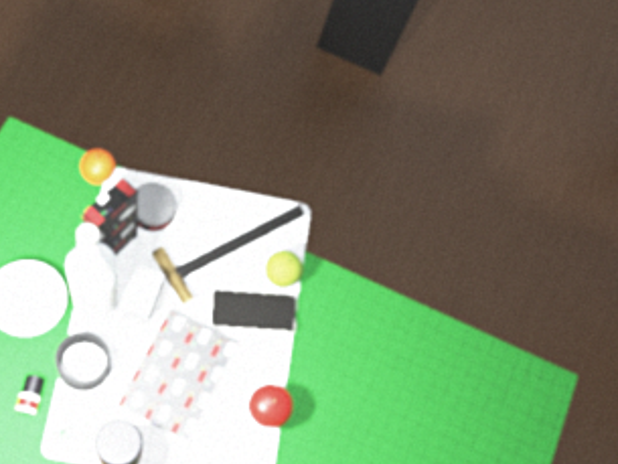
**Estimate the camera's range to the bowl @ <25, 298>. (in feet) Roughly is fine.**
4ft.

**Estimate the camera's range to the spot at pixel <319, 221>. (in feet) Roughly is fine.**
8ft.

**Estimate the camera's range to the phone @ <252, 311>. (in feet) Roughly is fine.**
5ft.

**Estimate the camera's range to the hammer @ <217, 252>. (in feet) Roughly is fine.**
5ft.

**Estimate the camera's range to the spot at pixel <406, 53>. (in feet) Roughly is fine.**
9ft.

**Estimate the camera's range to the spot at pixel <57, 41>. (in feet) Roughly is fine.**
8ft.

